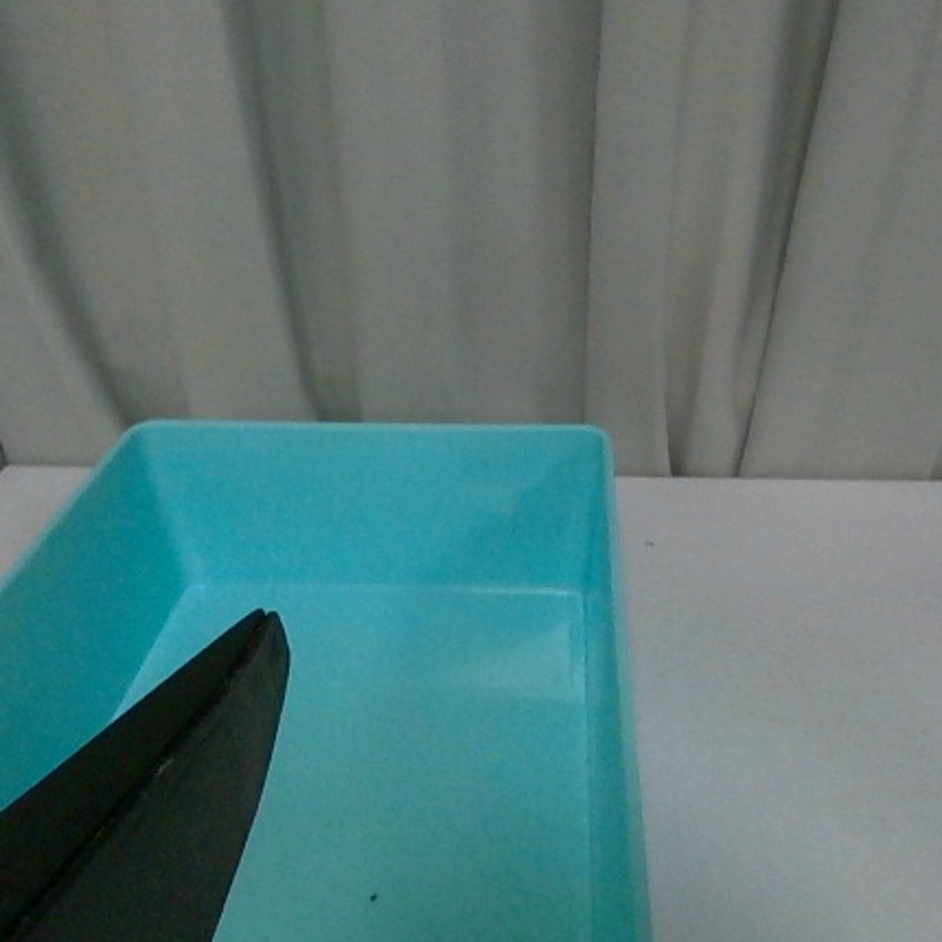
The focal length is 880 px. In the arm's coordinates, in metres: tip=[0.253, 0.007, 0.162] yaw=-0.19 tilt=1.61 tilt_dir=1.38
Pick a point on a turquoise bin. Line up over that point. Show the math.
Turquoise bin: at (452, 802)
Where the gripper would land: below the picture
Offset right in the picture ≈ -0.042 m
Offset up in the picture ≈ 0.174 m
Picture right, in the arm's axes = (cos(yaw), sin(yaw)) = (cos(-0.19), sin(-0.19)) = (0.982, -0.189)
Picture up, in the arm's axes = (-sin(yaw), cos(yaw)) = (0.189, 0.982)
Move = offset right · picture right + offset up · picture up = -0.042 · (0.982, -0.189) + 0.174 · (0.189, 0.982) = (-0.008, 0.179) m
New position = tip + move = (0.253, 0.007) + (-0.008, 0.179) = (0.245, 0.186) m
Distance to move = √((-0.008)² + 0.179²) = 0.179 m
Lined up already (within 0.02 m)? 0.179 ≥ 0.02, so no
